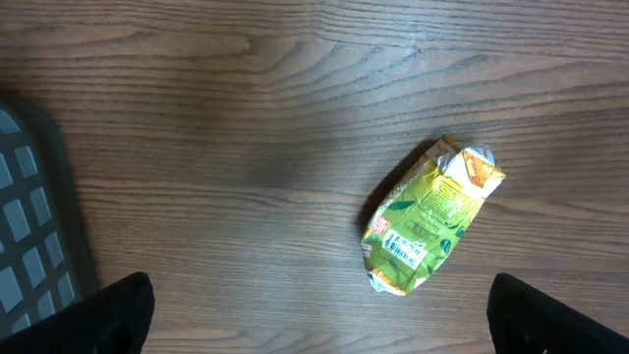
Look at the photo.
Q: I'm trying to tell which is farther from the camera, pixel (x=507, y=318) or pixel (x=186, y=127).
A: pixel (x=186, y=127)
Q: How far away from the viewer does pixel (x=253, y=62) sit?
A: 25.1 cm
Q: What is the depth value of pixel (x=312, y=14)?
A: 24.0 cm
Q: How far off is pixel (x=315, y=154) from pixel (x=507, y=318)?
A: 20.9 cm
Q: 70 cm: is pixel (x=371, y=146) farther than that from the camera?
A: no
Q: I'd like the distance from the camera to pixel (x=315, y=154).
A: 27.6 cm
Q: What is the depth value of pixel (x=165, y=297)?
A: 32.5 cm
